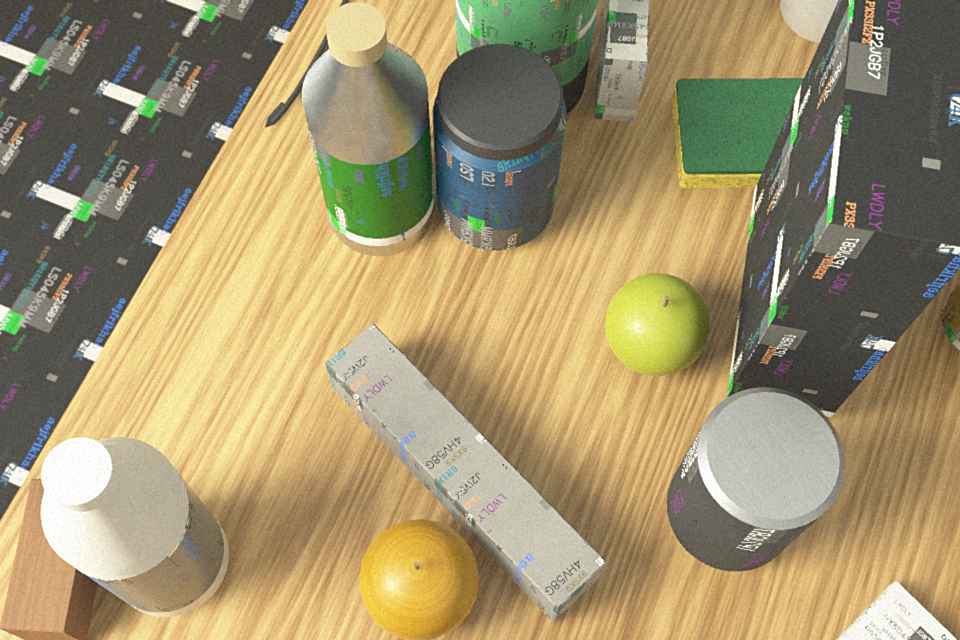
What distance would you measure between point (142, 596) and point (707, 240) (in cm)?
40.3

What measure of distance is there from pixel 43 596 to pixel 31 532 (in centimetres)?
3.6

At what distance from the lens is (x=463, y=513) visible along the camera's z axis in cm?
65.8

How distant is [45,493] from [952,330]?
0.525 m

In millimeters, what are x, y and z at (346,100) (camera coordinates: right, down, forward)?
(-70, -115, 622)

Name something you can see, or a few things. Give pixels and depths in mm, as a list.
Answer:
- box [465,472]: 657 mm
- can [754,479]: 589 mm

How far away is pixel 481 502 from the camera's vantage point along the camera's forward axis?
651mm

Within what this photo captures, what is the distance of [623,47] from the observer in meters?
0.739

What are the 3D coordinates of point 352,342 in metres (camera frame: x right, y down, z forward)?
(-0.074, 0.013, 0.688)

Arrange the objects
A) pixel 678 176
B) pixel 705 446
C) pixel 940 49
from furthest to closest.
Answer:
pixel 678 176, pixel 705 446, pixel 940 49

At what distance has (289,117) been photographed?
79.9 cm

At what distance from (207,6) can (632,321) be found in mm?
1348

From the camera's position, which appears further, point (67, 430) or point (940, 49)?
point (67, 430)

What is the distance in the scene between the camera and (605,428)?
71.4 centimetres

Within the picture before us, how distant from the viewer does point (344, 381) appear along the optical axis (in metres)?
0.678

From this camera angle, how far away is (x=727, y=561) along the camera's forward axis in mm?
656

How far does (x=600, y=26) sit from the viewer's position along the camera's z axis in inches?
32.36

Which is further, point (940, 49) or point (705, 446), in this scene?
point (705, 446)
